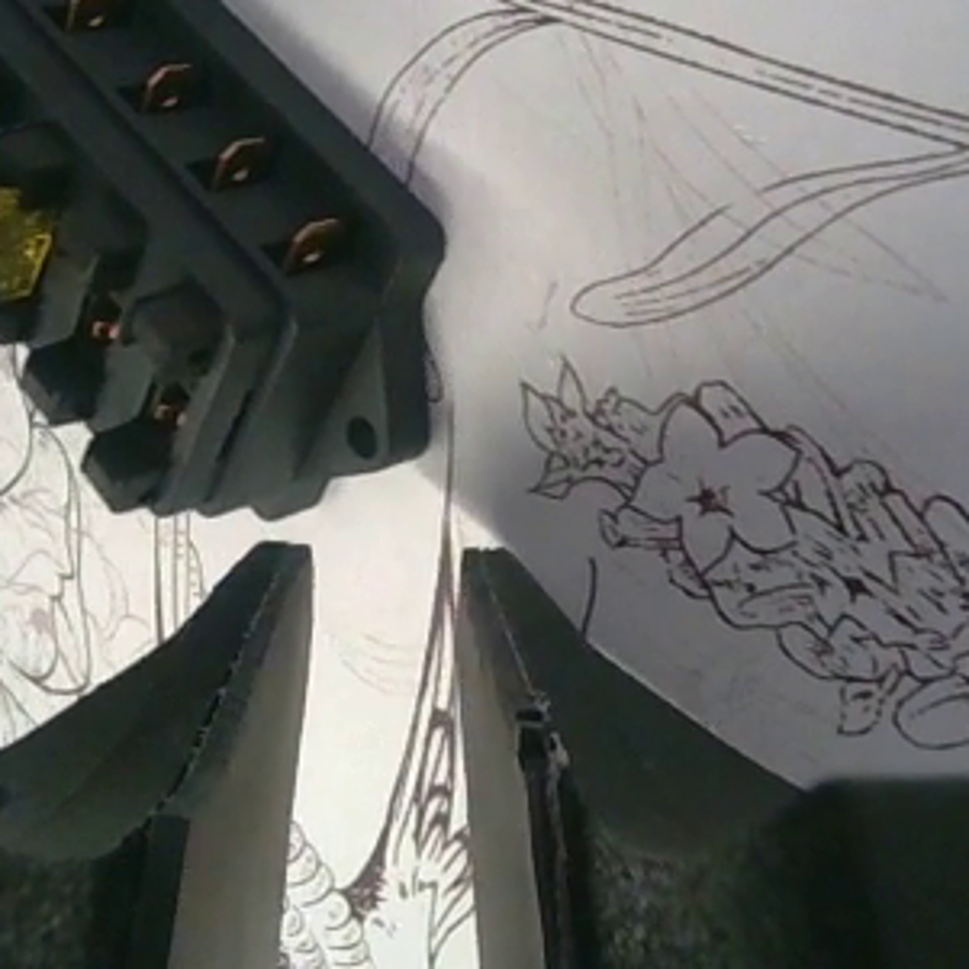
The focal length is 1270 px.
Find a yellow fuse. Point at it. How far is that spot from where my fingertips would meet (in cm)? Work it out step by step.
Where the fingertips would meet: pixel (351, 572), depth ≈ 14.9 cm
Yellow fuse: pixel (14, 236), depth ≈ 14.9 cm
Forward = object depth − fingertip depth = 14.9 − 14.9 = 0.0 cm
Right of the fingertips ≈ -4.0 cm
Down from the fingertips ≈ -3.9 cm
Total distance = √(forward² + right² + down²) = √(0.0² + (-4.0)² + (-3.9)²) = 5.6 cm
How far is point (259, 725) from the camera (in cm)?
10.5
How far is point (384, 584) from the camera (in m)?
0.174
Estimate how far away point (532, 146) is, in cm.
13.6
